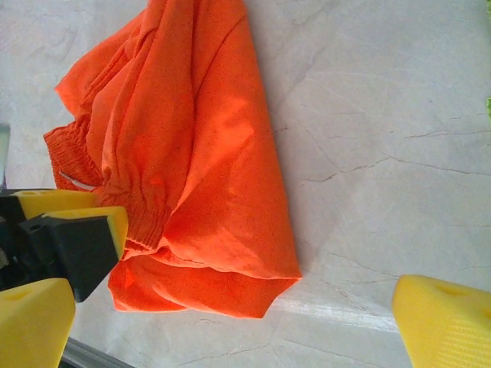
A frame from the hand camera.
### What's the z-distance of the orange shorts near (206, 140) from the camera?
0.269 m

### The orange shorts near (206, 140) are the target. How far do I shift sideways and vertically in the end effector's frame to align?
0.019 m left, 0.021 m down

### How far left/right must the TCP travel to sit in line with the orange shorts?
0.019 m left

